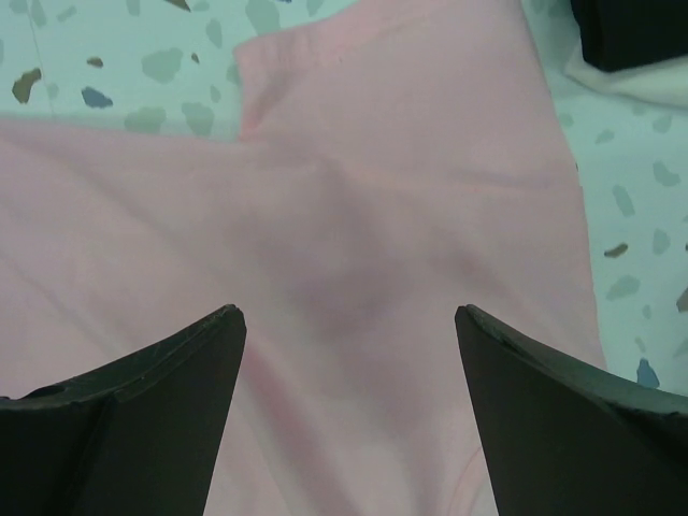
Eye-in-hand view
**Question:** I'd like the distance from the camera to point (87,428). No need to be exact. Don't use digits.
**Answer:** Sixty-three millimetres

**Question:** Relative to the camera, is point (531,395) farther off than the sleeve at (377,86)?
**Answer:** No

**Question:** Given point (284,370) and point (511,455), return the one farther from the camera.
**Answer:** Point (284,370)

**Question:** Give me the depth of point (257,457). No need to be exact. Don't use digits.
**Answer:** Two hundred forty millimetres

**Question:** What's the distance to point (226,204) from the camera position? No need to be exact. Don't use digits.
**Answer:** Two hundred twenty-five millimetres

